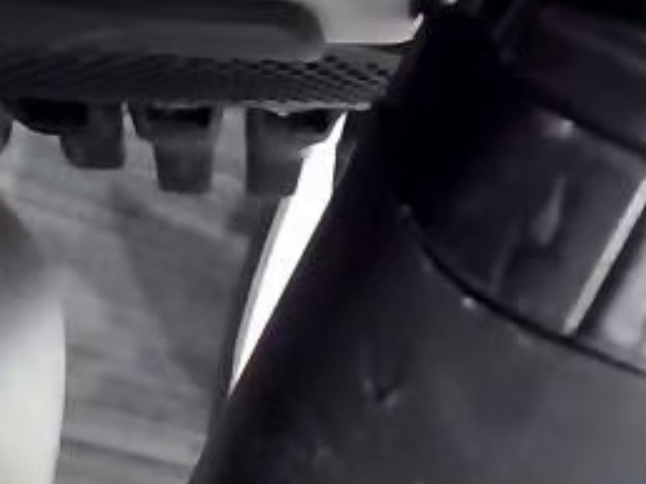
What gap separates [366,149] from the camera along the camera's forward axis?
6.9cm

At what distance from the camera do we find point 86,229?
2.039 feet

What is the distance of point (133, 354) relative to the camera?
65.9cm

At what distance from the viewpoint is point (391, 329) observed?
64 mm

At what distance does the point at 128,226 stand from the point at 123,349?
0.112 metres

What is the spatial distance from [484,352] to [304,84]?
0.141 ft

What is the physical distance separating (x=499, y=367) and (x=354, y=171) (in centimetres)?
2.2

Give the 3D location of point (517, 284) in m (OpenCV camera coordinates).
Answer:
(0.016, 0.004, 0.062)

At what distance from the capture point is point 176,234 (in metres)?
0.648

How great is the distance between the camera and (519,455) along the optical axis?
0.063 meters

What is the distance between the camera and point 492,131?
0.206 ft

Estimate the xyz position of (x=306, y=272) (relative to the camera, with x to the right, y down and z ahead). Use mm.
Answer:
(-2, 3, 71)

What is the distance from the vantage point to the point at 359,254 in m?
0.066

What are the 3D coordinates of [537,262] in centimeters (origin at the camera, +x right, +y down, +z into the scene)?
(1.7, 0.2, 6.2)

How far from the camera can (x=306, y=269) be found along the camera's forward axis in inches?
2.78

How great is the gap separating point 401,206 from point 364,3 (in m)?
0.017
